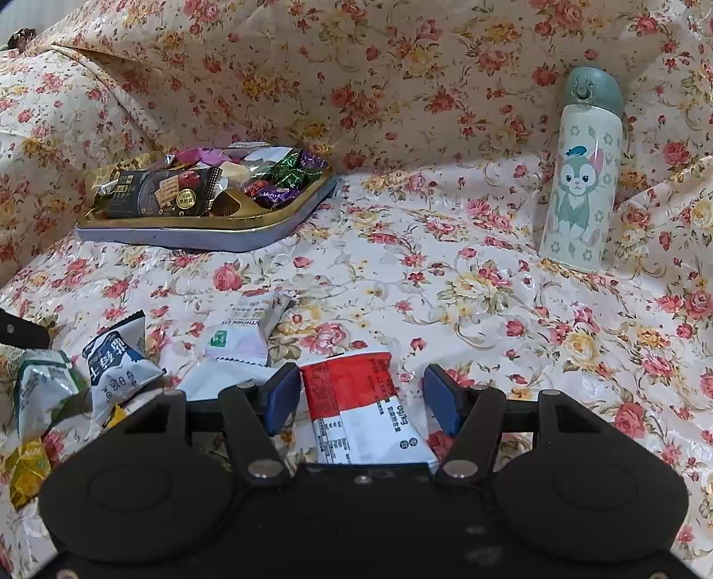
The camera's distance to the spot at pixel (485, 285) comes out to 23.0 cm.
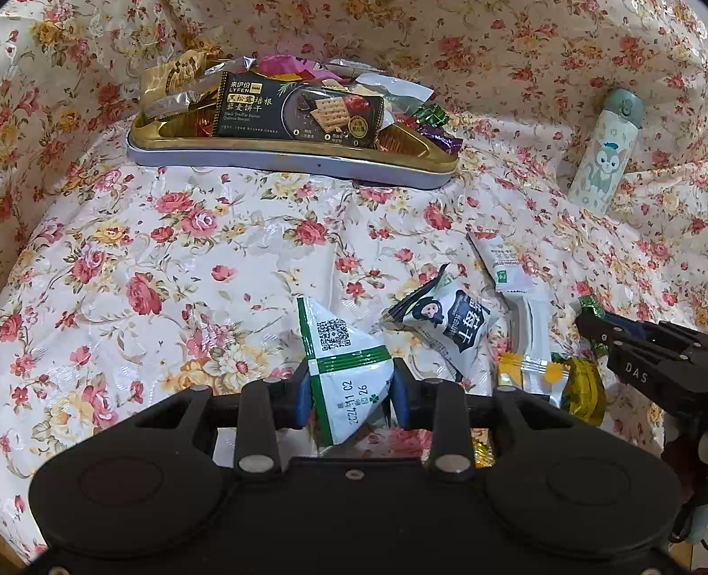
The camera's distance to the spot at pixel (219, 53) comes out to 31.8 cm.
